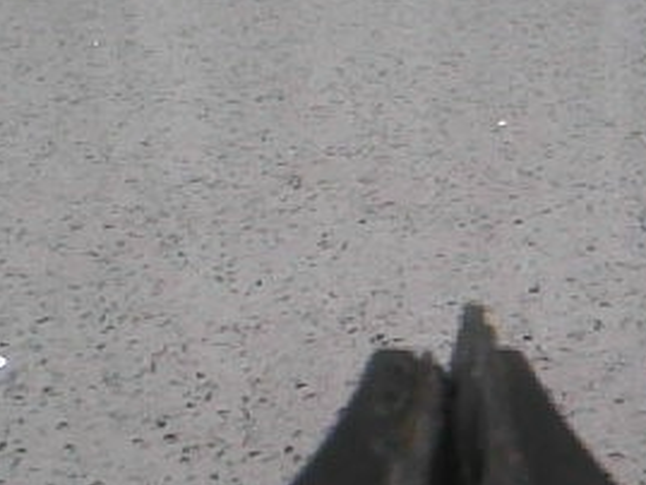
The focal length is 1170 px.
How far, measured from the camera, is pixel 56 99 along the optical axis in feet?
1.307

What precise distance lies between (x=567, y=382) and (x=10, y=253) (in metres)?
0.146

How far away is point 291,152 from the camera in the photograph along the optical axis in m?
0.350

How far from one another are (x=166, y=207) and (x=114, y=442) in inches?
3.86

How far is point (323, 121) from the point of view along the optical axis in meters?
0.370

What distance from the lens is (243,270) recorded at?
29.3cm

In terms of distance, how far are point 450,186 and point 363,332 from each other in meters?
0.074

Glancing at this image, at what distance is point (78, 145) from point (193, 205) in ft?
0.191

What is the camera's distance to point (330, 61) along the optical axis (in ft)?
1.363

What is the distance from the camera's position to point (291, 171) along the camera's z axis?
33.9 centimetres

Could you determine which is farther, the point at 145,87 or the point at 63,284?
the point at 145,87

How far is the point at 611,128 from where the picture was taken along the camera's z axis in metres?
0.351

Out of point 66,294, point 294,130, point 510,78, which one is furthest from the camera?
point 510,78

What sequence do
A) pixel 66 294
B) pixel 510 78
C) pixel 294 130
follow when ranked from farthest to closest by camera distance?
pixel 510 78 > pixel 294 130 > pixel 66 294

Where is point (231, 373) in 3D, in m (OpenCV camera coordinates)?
(-0.019, 0.028, 0.256)

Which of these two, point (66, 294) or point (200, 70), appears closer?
point (66, 294)

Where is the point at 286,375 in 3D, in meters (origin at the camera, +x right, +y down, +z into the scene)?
(-0.007, 0.028, 0.254)

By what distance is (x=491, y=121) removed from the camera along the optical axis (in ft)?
1.187

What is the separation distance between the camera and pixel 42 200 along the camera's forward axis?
0.334 meters

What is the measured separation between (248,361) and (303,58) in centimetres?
18.3

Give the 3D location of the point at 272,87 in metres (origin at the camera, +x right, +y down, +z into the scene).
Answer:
(-0.017, -0.052, 0.396)

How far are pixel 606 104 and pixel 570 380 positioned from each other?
0.486 feet

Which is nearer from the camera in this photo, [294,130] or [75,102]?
[294,130]
